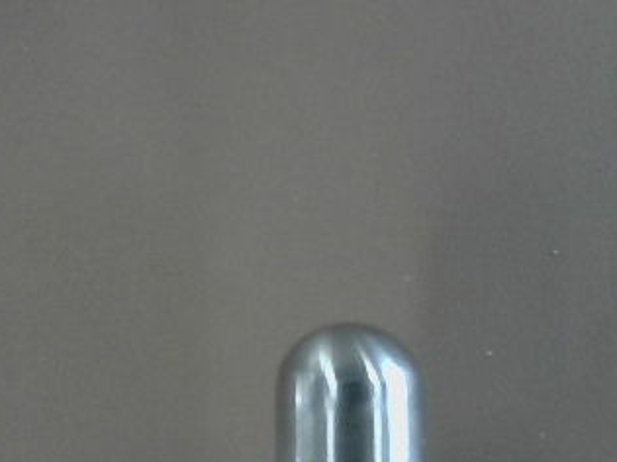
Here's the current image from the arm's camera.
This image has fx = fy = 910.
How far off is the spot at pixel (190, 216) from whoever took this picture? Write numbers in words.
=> eight inches
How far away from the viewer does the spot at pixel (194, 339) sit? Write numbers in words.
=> eight inches
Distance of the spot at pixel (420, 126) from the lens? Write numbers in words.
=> eight inches
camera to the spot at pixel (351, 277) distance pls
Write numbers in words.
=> eight inches
